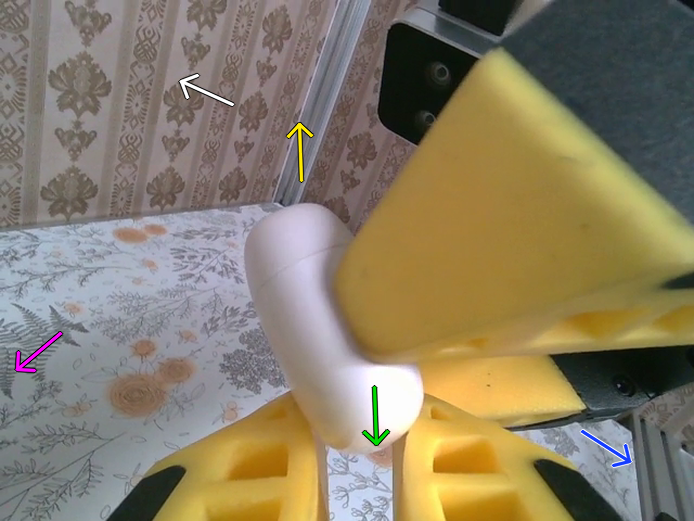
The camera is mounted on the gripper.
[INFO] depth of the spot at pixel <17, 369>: 32.5 cm
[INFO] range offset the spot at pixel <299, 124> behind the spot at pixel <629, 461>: 30.0 cm
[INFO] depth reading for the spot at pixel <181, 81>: 58.2 cm
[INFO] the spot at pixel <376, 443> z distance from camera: 6.7 cm
